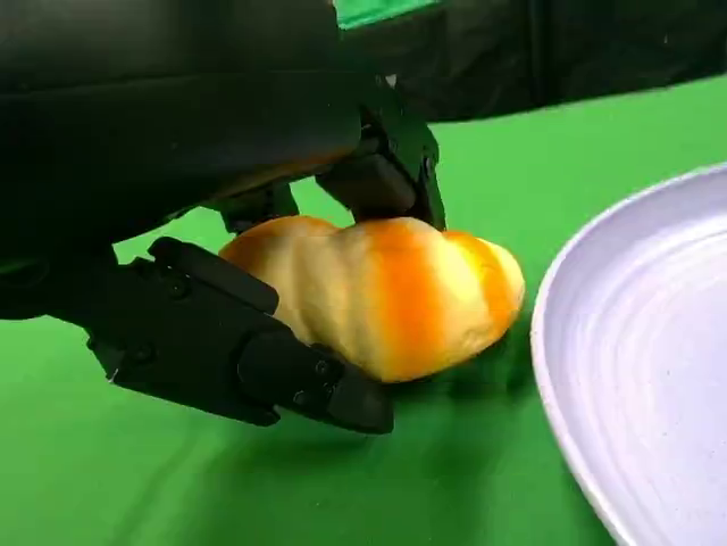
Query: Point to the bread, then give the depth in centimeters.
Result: (387, 296), 11.5 centimeters
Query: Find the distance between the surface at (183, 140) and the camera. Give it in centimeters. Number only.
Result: 6.2
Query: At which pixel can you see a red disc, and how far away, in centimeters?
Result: Not in this picture
